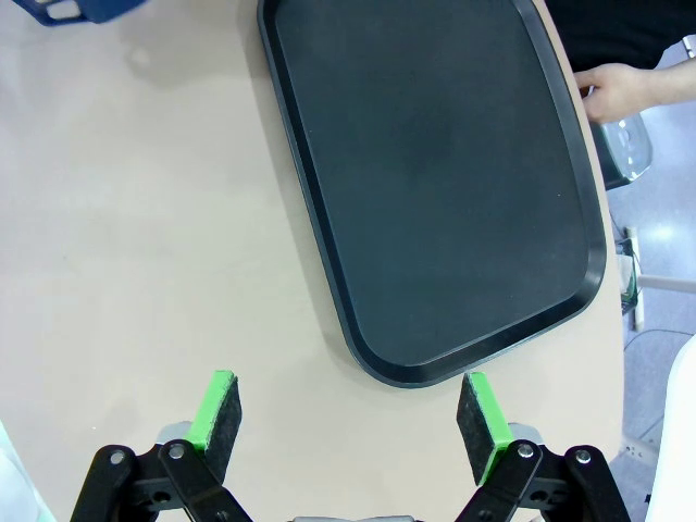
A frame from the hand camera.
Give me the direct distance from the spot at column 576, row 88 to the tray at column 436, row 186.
20.8 centimeters

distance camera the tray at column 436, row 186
Approximately 28.6 centimeters.

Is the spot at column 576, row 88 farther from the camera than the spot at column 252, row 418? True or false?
True

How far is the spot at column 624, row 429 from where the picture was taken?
Roughly 155.5 centimeters.

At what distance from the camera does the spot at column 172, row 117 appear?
Somewhere near 24.0 centimeters.

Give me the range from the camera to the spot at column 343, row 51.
Maybe 26.2 centimeters.

